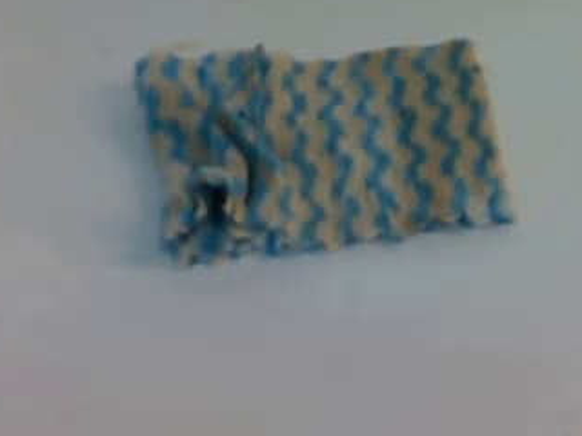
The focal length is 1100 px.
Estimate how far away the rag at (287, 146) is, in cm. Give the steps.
Actual span ≈ 12.4 cm
Opposite edges: (154, 161), (494, 123)
Span in the image = sqrt((494 - 154)^2 + (161 - 123)^2) = 342 px
Depth = focal length * actual span / span in the image = 1100 * 12.4 / 342 = 39.9 cm
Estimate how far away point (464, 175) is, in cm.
39.0
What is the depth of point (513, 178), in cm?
39.2
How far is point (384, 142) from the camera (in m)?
0.404
